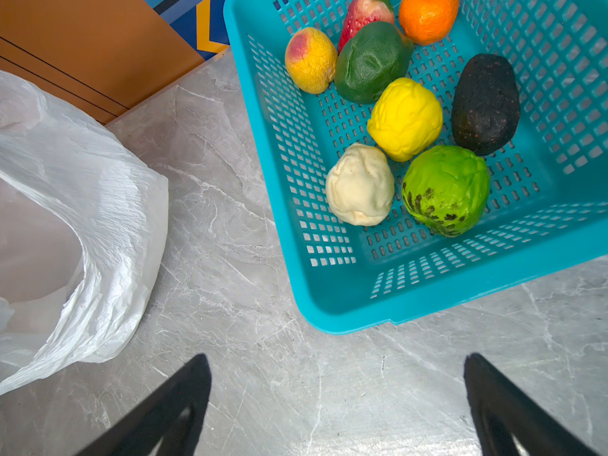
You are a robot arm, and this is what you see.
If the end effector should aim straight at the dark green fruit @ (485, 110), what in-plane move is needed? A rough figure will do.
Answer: Right by 5in and up by 3in.
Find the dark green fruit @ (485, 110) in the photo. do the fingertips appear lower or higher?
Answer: Lower.
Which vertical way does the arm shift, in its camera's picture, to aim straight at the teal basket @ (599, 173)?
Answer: Up.
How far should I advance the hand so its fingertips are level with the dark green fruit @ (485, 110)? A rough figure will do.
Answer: 7in.
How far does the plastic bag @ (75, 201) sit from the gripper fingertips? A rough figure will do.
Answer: 14in.
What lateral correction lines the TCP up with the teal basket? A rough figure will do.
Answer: Right by 8in.
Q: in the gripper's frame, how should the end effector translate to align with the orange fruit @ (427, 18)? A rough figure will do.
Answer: Right by 4in and up by 6in.
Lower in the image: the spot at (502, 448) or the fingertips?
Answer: The spot at (502, 448).
